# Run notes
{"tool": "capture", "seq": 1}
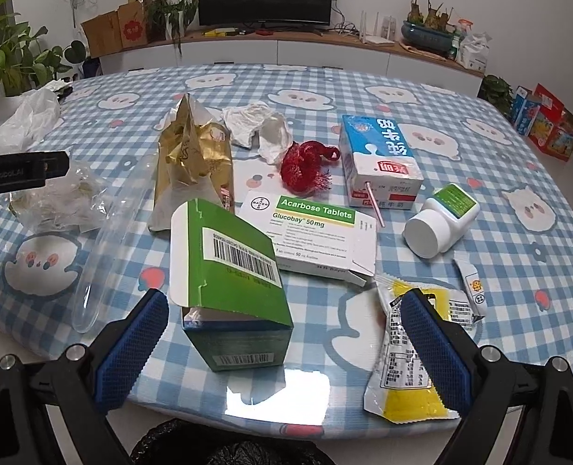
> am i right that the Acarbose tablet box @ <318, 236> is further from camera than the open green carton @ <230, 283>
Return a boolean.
true
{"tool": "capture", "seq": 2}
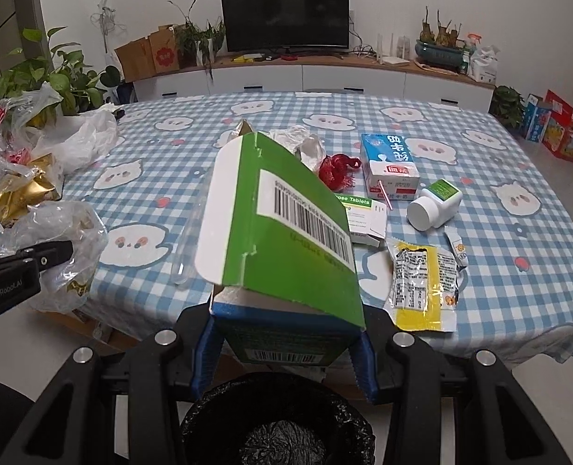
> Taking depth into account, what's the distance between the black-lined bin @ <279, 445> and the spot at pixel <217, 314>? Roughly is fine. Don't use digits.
sixty-two centimetres
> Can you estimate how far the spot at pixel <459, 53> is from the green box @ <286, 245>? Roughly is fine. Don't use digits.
one hundred eighty centimetres
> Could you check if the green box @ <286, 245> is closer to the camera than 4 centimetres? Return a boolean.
false
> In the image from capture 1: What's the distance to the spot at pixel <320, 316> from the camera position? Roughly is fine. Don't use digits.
twenty centimetres
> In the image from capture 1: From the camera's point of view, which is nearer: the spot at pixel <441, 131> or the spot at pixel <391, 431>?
the spot at pixel <391, 431>
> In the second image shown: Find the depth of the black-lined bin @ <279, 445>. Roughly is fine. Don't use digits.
fifty-one centimetres
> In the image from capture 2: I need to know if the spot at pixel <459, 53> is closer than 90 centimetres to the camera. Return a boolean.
false
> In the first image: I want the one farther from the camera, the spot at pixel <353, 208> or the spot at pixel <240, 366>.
the spot at pixel <353, 208>
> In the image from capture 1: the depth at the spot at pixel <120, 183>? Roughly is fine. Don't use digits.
twenty-eight centimetres
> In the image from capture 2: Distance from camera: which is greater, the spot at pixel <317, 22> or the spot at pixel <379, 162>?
the spot at pixel <317, 22>
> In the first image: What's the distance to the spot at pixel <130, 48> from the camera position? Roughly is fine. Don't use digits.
one hundred twenty-one centimetres
